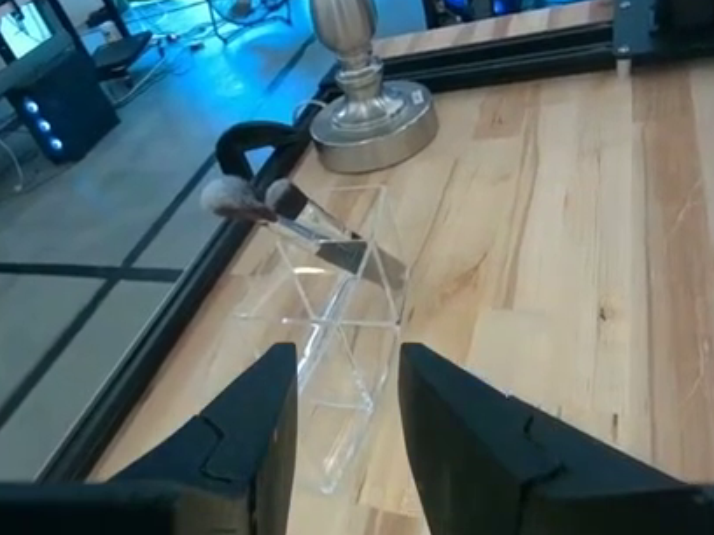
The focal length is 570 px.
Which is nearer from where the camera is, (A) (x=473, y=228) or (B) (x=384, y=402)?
(B) (x=384, y=402)

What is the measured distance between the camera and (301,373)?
0.388 metres

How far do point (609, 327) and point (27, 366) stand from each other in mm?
2033

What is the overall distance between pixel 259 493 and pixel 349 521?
0.262 metres

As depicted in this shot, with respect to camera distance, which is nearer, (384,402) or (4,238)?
(384,402)

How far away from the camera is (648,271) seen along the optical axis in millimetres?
377

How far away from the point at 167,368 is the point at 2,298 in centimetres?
231.4

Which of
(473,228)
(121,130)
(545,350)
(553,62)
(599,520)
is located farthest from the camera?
(121,130)

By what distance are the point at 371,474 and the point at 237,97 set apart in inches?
128.18

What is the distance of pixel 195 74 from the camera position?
3860mm

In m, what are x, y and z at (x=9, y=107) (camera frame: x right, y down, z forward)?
(-2.360, -1.090, 3.618)

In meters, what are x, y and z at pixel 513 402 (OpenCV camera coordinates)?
(0.022, 0.019, 0.082)

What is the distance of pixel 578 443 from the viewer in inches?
2.76

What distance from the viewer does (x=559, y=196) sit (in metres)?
0.456

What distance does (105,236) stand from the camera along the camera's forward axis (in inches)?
96.42

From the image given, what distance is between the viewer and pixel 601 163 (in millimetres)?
474

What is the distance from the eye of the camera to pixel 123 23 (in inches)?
160.70
